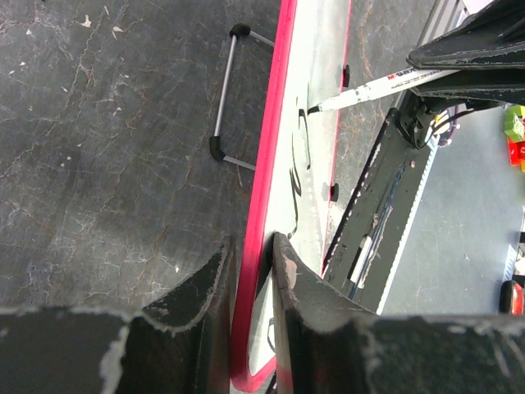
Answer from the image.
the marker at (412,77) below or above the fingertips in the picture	Above.
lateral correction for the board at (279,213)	Right.
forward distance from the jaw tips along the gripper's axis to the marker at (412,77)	8.8 cm.
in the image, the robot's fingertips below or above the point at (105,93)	Below.
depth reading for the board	14.7 cm.
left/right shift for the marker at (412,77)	Right 8.5 cm.
